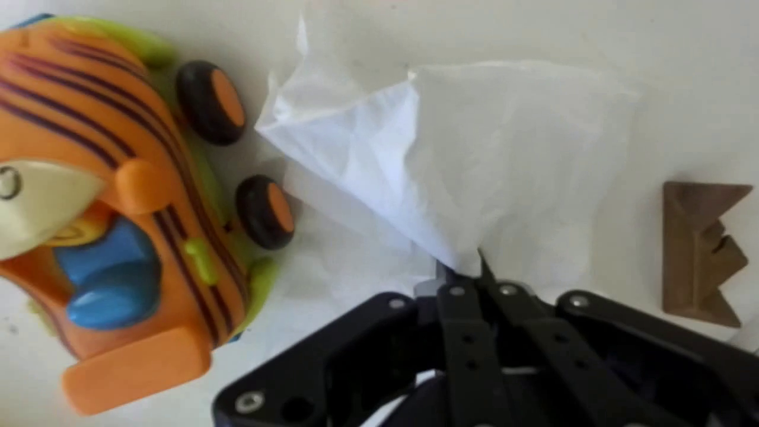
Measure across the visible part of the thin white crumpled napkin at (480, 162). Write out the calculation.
Real size ≈ 13.5 cm
Edges: (258, 120), (608, 187)
Apparent size = √((608 − 258)² + (187 − 120)²) = 356 px
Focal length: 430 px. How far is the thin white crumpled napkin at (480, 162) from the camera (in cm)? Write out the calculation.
Distance from the camera = focal length × real size ÷ apparent size = 430 × 13.5 ÷ 356 = 16.3 cm
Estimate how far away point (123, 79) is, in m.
0.125
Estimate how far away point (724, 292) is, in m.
0.192
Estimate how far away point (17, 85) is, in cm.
11.5
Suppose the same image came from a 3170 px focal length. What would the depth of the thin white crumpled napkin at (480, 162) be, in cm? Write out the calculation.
Distance from the camera = focal length × real size ÷ apparent size = 3170 × 13.5 ÷ 356 = 120.2 cm
